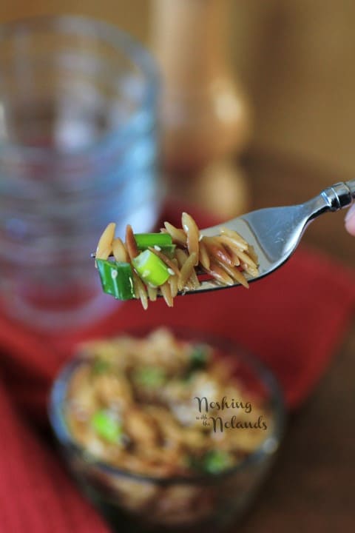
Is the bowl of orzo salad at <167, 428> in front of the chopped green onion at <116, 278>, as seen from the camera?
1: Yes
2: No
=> 2
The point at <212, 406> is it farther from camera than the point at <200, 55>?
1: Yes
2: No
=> 2
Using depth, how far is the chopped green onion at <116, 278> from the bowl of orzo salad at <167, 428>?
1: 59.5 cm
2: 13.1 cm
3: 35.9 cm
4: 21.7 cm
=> 2
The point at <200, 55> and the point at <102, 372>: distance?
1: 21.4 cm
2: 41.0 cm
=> 1
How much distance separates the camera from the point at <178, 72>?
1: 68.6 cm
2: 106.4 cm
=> 1
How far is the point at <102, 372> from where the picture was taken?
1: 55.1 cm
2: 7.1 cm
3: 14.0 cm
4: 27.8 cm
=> 1
